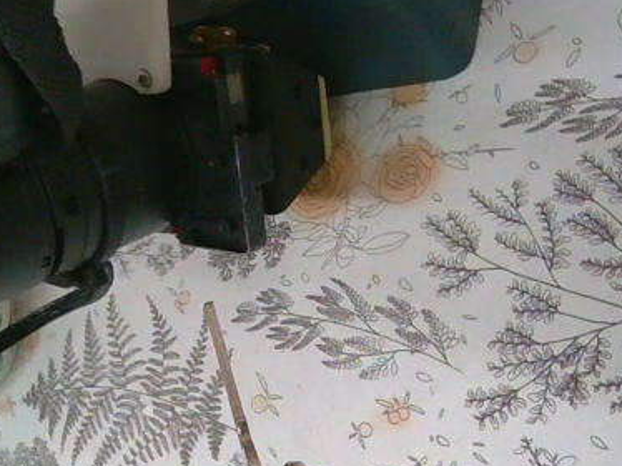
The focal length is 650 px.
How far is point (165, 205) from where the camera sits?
0.22 metres

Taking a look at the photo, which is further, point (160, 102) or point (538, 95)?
point (538, 95)

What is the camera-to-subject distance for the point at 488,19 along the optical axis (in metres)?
0.28

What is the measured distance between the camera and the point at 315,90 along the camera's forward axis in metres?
0.26

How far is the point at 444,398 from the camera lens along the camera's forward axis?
0.771ft

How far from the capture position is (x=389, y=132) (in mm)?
286

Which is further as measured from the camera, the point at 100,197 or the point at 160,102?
the point at 160,102

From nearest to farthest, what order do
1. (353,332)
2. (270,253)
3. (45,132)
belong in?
1. (45,132)
2. (353,332)
3. (270,253)

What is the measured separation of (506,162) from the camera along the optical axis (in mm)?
252

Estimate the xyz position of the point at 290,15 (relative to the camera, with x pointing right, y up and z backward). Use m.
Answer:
(-0.008, 0.081, -0.247)

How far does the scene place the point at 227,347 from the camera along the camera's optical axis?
0.30 meters

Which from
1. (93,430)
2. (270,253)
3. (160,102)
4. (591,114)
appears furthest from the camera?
(93,430)

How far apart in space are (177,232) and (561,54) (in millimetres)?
159

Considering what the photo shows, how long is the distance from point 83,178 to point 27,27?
0.07 meters

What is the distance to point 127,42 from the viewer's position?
21.2cm

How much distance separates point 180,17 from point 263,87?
0.184 ft

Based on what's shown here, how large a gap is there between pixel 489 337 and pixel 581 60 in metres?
0.11

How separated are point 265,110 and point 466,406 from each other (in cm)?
12.8

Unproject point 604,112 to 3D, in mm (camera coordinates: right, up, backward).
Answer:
(103, 42, -238)

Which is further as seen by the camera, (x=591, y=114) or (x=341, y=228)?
(x=341, y=228)

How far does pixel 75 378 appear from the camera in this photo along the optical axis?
0.35 m

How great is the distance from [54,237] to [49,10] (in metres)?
0.07

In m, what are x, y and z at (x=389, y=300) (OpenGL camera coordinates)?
(0.031, -0.027, -0.260)
